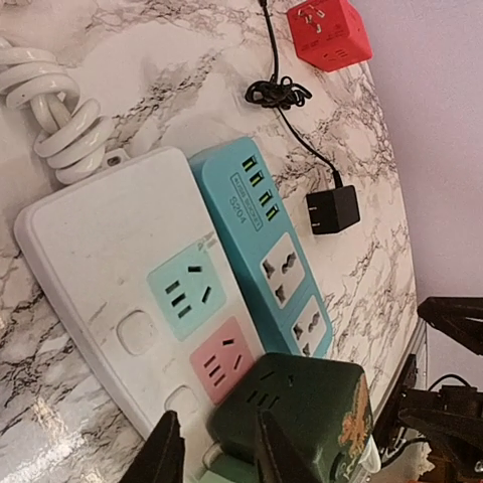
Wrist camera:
### If a tracker's offset is estimated x minus true x (rightward positive), and it put the estimate on the blue power strip seen at [251, 218] when the truth was the black plug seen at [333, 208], is the offset negative or positive?
A: positive
B: negative
B

### Which would a vertical shutter slit moving right-to-left across the frame expose first, the blue power strip seen at [251, 218] or the white power strip seen at [123, 251]?
A: the white power strip
B: the blue power strip
B

### Imagine a barrier running down the left edge of the frame. Which would be nearer to it sideways, the white power strip seen at [123, 251] or the black plug?
A: the black plug
B: the white power strip
B

